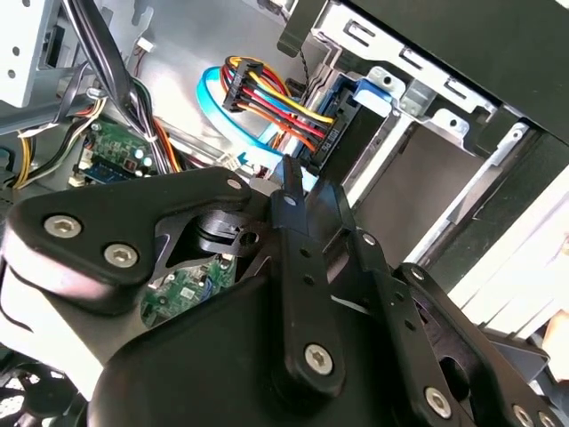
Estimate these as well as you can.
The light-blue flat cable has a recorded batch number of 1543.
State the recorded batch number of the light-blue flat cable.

Batch number 1543

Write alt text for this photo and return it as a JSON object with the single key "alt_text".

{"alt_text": "Black robotic gripper reaching into an open metal chassis with colourful wires, a light-blue flat cable and green circuit boards"}

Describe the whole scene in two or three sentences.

A black robotic gripper with silver screws reaches into the open metal chassis of what looks like a computer. Inside are green circuit boards, bundles of multicoloured wires, a light-blue flat cable and a black connector near a bay with blue parts. Black panels and a bright white ridged surface are visible on the right.

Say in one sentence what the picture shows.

The picture shows a black gripper working inside an open electronics chassis filled with cables and green circuit boards.

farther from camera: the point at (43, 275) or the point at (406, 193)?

the point at (406, 193)

